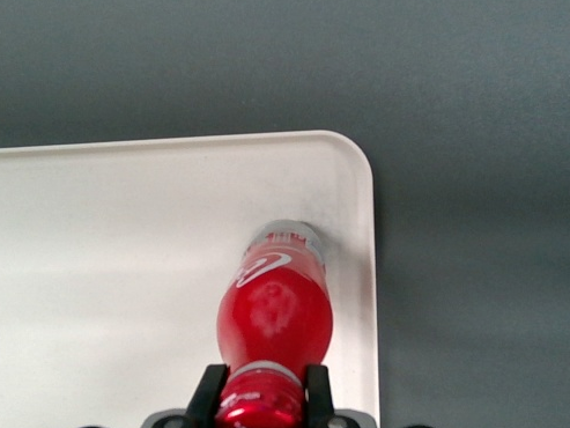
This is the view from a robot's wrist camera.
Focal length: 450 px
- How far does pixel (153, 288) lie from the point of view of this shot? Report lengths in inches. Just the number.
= 12.1
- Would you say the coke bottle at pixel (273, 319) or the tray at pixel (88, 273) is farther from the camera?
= tray
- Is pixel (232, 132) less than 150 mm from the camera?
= No
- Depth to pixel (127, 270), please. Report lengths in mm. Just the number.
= 310
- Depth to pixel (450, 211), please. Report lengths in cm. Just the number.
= 29.5
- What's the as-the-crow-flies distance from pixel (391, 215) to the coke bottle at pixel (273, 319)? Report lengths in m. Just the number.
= 0.158
